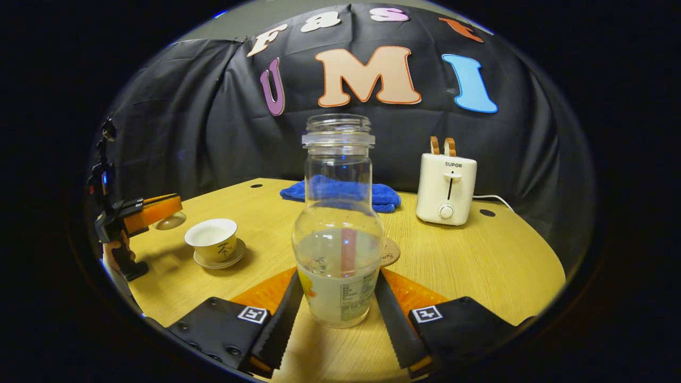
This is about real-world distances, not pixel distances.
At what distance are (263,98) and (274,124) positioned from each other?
0.187 metres

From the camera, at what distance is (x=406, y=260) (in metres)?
0.221

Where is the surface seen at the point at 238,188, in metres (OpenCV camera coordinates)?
(-0.455, -0.042, 0.649)

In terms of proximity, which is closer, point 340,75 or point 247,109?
point 340,75

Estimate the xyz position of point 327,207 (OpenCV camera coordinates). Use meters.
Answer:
(-0.008, 0.007, 0.095)

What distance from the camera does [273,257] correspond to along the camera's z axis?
0.227m

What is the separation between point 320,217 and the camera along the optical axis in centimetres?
9.5

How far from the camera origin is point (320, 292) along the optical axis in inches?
3.69

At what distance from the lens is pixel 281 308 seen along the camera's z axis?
0.077 m

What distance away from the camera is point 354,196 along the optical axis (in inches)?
3.74

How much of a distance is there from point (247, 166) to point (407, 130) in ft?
2.604

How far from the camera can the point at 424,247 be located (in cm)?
25.0

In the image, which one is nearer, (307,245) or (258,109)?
(307,245)

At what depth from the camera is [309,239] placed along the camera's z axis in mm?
92

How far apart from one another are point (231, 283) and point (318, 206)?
190mm

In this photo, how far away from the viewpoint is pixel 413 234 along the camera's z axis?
0.296 m

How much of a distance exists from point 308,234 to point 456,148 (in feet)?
1.847

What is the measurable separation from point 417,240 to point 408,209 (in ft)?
0.532

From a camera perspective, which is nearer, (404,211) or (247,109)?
(404,211)

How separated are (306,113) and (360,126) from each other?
61.5cm

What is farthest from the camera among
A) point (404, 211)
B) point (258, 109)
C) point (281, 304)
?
point (258, 109)

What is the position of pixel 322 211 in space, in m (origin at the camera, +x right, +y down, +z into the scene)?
(-0.011, 0.010, 0.095)

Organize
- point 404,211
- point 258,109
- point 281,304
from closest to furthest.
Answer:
point 281,304, point 404,211, point 258,109
